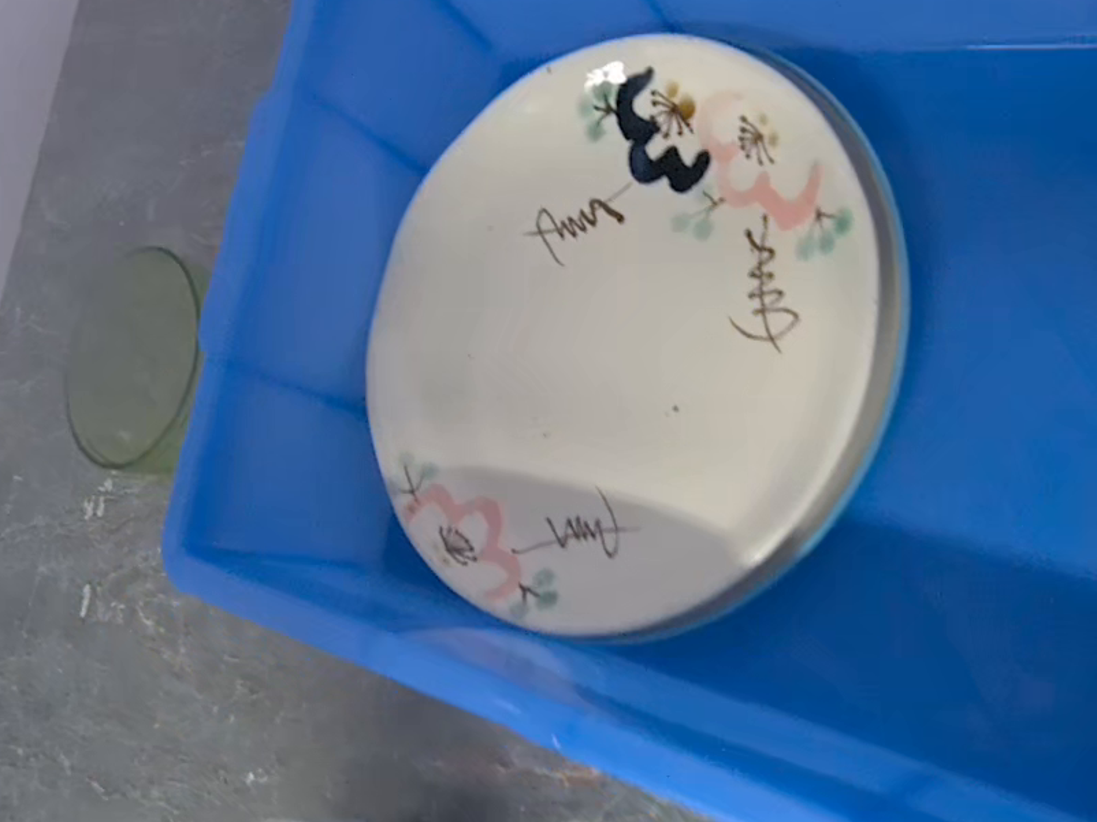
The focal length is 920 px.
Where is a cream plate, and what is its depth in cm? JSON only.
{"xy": [639, 323], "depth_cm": 33.2}
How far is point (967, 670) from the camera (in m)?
0.279
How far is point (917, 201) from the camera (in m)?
0.306
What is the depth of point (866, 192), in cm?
28.6
